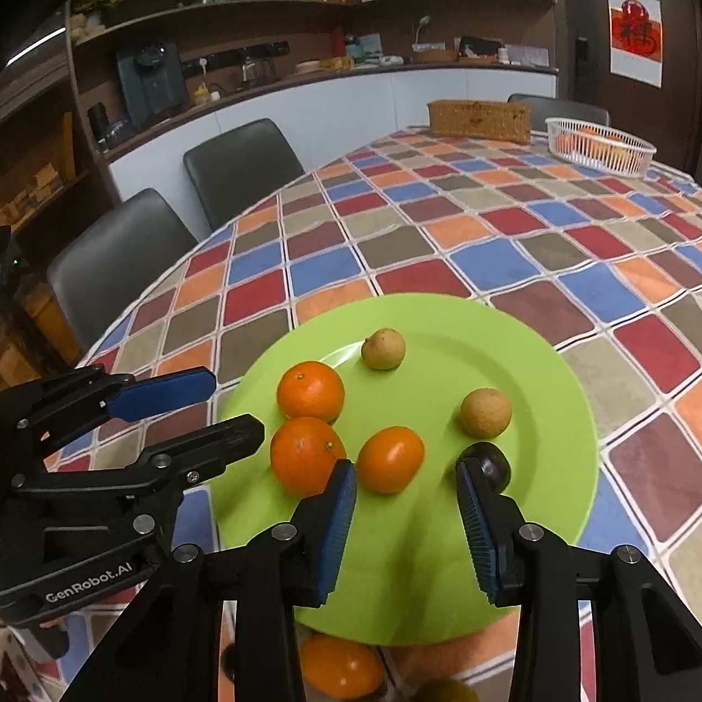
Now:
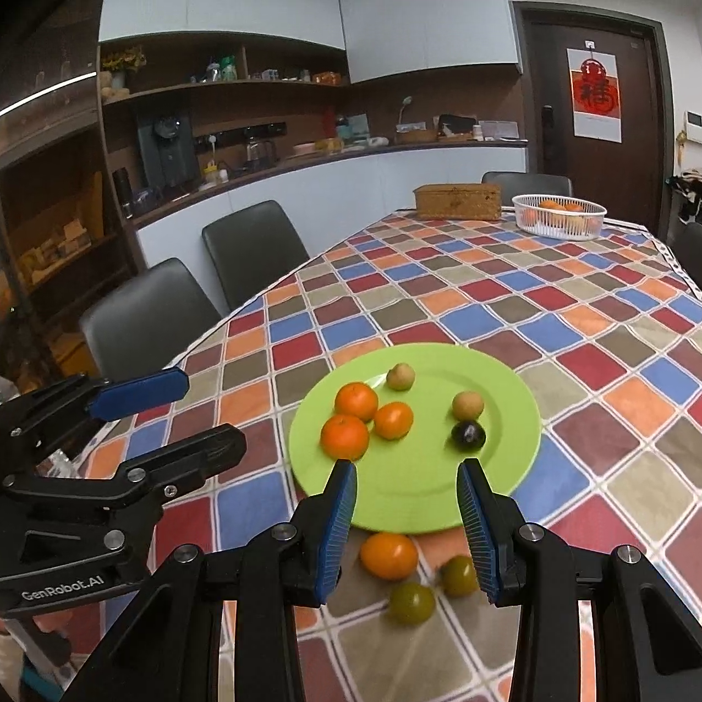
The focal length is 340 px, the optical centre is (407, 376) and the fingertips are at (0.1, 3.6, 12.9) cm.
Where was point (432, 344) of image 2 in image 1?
[438, 296]
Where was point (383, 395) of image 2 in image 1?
[353, 380]
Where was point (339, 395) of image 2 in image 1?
[283, 384]
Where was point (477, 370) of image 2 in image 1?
[502, 347]
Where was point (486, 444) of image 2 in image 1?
[514, 478]
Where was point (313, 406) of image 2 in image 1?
[258, 393]
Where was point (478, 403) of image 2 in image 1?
[503, 414]
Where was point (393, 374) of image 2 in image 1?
[371, 346]
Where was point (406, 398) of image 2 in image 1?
[393, 383]
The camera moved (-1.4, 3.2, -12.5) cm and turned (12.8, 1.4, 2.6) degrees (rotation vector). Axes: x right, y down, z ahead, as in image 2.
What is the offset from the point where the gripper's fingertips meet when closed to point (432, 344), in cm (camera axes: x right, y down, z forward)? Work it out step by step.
In image 1: (438, 296)
Lens distortion: small
Without the rotation = (438, 296) rotated by (-12.8, -1.4, -2.6) degrees = (427, 372)
Disparity in y = 372 - 344 = 28 px
Pixels from centre = 372 - 376 = -4 px
Depth = (focal length * move down - pixels from centre * move ahead) / disparity = (340 * 3.2 - (-4) * (-12.5)) / 28 = (1088 - 50) / 28 = 1038 / 28 = 37.1 cm
Right of the camera = (x - centre x) * depth / focal length = (432 - 407) * 37.1 / 340 = 2.7 cm
Down from the camera = (y - centre y) * depth / focal length = (344 - 376) * 37.1 / 340 = -3.5 cm
Offset = (right, down, depth) - fingertips = (2.7, -3.5, 37.1) - (0.1, 3.6, 12.9) = (2.6, -7.1, 24.2) cm
Between the fingers? no
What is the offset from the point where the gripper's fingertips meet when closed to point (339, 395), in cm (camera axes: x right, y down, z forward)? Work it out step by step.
In image 1: (283, 384)
Lens distortion: small
Without the rotation = (283, 384) rotated by (-12.8, -1.4, -2.6) degrees = (271, 468)
Disparity in y = 468 - 395 = 73 px
Pixels from centre = 468 - 376 = 92 px
Depth = (focal length * move down - pixels from centre * move ahead) / disparity = (340 * 3.2 - 92 * (-12.5)) / 73 = (1088 - (-1150)) / 73 = 2238 / 73 = 30.7 cm
Right of the camera = (x - centre x) * depth / focal length = (339 - 407) * 30.7 / 340 = -6.1 cm
Down from the camera = (y - centre y) * depth / focal length = (395 - 376) * 30.7 / 340 = 1.7 cm
Offset = (right, down, depth) - fingertips = (-6.1, 1.7, 30.7) - (0.1, 3.6, 12.9) = (-6.2, -1.9, 17.8) cm
Between the fingers? no
